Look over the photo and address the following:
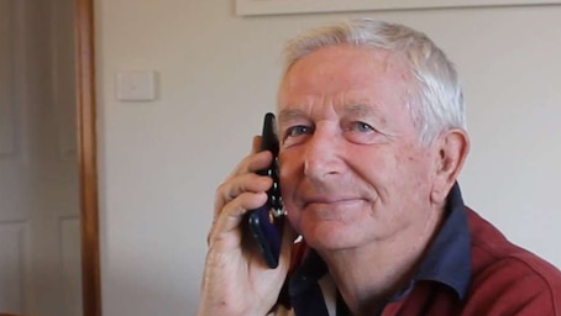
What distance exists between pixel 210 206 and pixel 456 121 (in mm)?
1478

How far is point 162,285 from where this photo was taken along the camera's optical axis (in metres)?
2.70

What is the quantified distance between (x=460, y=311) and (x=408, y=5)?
4.19ft

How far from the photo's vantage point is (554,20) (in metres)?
2.14

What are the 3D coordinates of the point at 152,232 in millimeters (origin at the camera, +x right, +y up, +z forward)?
(-333, -195, 2703)

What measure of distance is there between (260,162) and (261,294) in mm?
164

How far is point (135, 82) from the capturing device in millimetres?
2703

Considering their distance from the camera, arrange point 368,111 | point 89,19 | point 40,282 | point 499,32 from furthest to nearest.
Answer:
1. point 40,282
2. point 89,19
3. point 499,32
4. point 368,111

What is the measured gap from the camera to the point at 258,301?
1257 mm

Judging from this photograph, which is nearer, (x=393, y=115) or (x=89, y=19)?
(x=393, y=115)

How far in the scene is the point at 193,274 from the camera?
2.64 metres

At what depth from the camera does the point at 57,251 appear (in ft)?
11.2

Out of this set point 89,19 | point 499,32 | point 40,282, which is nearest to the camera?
point 499,32

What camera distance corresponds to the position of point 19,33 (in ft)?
10.9

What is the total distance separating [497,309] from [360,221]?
0.18 m

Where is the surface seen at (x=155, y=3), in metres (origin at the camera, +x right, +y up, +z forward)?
(-0.32, 0.40, 2.68)

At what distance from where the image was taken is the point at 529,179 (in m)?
2.17

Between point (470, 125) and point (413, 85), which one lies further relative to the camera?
point (470, 125)

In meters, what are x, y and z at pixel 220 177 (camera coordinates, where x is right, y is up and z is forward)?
(-0.15, -0.05, 2.60)

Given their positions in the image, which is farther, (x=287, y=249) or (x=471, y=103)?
(x=471, y=103)

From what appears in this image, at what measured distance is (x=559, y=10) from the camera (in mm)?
2129

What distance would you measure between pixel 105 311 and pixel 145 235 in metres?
0.28

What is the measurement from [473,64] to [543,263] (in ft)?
3.71
